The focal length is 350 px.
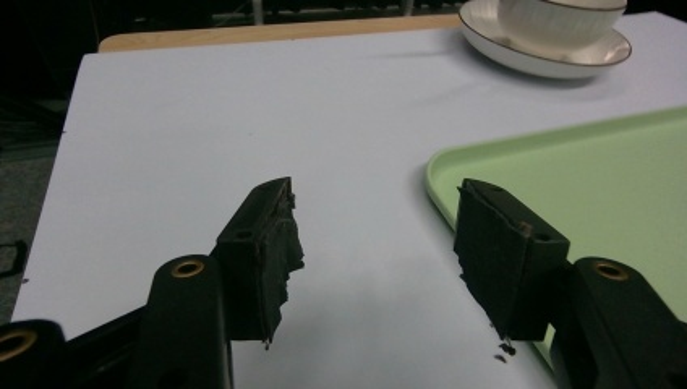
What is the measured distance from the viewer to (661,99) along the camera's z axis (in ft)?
1.170

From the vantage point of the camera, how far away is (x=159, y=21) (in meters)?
1.777

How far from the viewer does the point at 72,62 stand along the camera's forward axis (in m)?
1.416

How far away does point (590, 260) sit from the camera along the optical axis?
71mm

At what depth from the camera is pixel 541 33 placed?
338 mm

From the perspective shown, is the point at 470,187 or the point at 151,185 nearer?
the point at 470,187

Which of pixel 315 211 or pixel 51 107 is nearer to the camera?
pixel 315 211

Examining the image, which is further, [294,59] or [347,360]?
[294,59]

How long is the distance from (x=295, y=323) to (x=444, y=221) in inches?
4.31

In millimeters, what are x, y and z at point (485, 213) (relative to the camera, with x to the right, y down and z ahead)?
(36, 5, 89)

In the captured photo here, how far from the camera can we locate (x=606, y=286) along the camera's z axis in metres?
0.064

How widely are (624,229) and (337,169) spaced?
0.624 feet

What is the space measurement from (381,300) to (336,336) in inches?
1.16

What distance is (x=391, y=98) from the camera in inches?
12.45

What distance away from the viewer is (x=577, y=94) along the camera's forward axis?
0.350m

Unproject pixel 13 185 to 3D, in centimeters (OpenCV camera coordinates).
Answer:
(-109.9, -3.1, 116.3)

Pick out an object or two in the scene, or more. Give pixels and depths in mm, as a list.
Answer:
- saucer (559, 62): 326 mm
- tray (567, 170): 261 mm

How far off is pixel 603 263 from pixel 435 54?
1.197 ft
